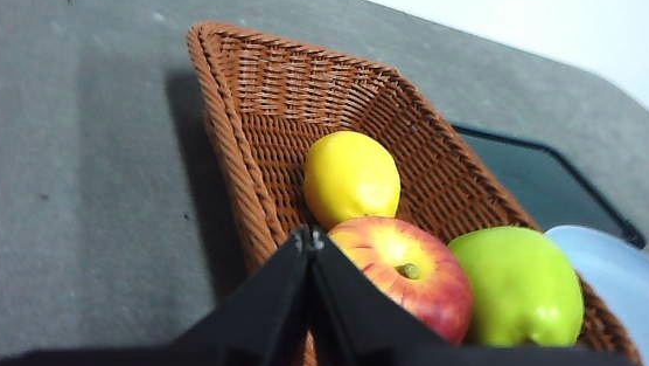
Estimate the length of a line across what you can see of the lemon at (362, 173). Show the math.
True span ≈ 5.6 cm
Endpoints: (303, 186), (396, 167)
Span in the image = √((396 − 303)² + (186 − 167)²) = 95 px
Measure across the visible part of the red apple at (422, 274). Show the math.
True span ≈ 6.3 cm
Endpoints: (349, 219), (471, 311)
Span in the image = √((471 − 349)² + (311 − 219)²) = 153 px
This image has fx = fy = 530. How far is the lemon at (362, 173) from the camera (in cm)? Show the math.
Distance = focal length × true span / span in the image = 530 × 5.6 / 95 = 31.2 cm
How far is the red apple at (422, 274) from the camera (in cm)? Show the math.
Distance = focal length × true span / span in the image = 530 × 6.3 / 153 = 21.8 cm
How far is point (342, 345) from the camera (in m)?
0.08
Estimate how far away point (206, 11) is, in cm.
55.1
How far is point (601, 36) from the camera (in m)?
1.04
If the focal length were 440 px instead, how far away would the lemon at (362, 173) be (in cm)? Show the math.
Distance = focal length × true span / span in the image = 440 × 5.6 / 95 = 25.9 cm
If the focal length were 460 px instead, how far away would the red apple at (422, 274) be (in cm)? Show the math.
Distance = focal length × true span / span in the image = 460 × 6.3 / 153 = 18.9 cm
